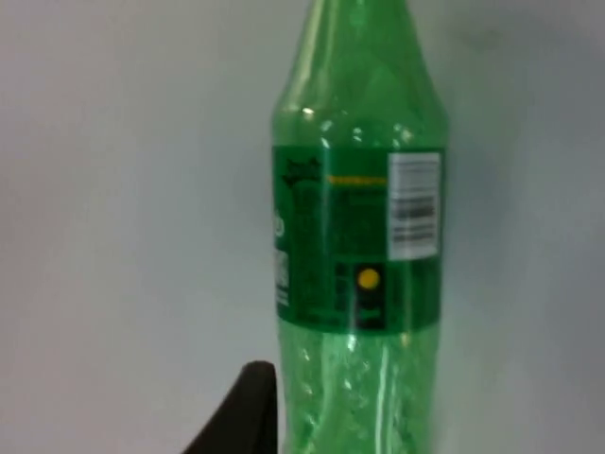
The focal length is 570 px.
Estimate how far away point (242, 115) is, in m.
0.241
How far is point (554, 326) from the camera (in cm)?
24.0
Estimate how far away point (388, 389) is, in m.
0.200
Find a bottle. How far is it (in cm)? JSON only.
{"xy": [360, 123], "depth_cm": 18.2}
